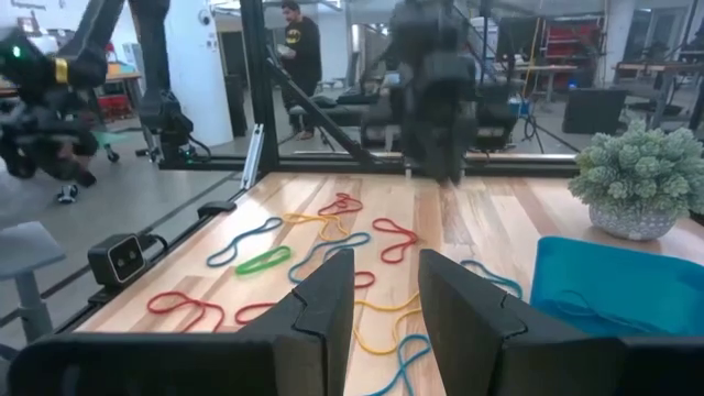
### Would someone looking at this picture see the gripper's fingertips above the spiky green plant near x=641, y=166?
No.

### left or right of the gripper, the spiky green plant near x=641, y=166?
The answer is right.

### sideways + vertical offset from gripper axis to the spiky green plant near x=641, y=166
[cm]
Aligning the claw with the spiky green plant near x=641, y=166 in the end effector's frame takes 32.5 cm to the right and 5.2 cm down.

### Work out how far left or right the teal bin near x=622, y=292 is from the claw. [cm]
25.3 cm to the right to line up with the teal bin near x=622, y=292.

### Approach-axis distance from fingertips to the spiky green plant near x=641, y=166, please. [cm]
That'd be 30.4 cm.

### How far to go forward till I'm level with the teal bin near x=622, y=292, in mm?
Estimated 198 mm.

